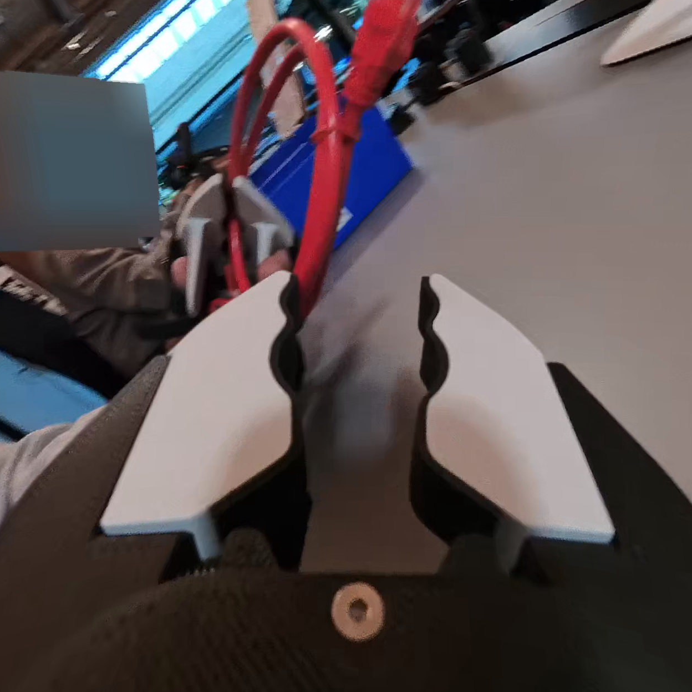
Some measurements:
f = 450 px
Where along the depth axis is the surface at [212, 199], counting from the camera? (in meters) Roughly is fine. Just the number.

0.22

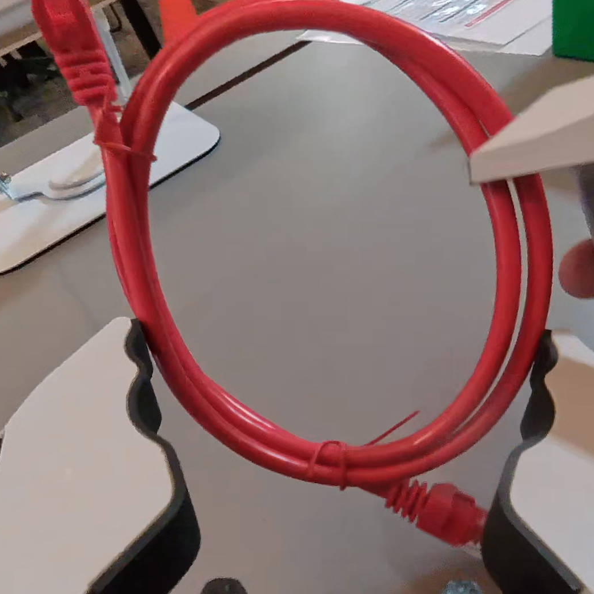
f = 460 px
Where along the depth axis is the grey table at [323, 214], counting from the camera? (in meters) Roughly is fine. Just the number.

0.31

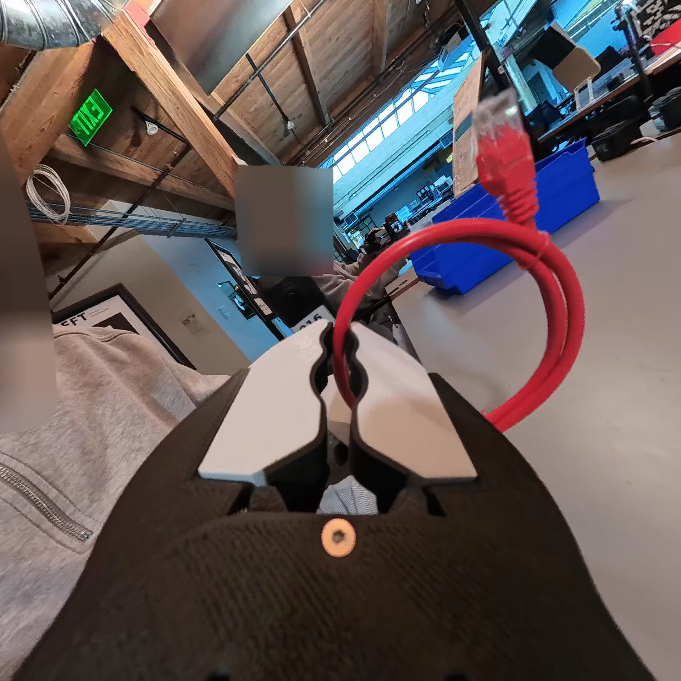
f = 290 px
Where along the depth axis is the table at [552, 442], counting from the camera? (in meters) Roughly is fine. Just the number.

0.19

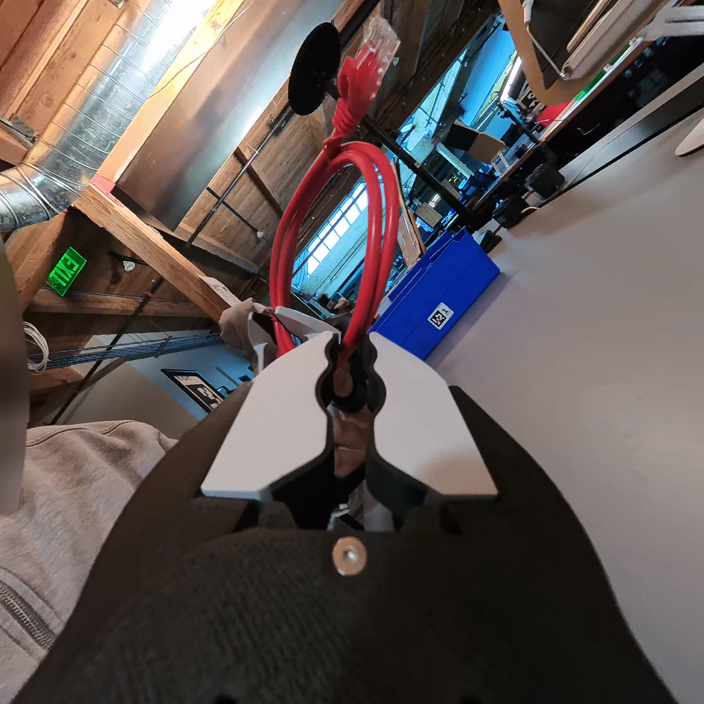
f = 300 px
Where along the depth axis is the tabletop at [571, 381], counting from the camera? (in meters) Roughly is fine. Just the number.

0.20

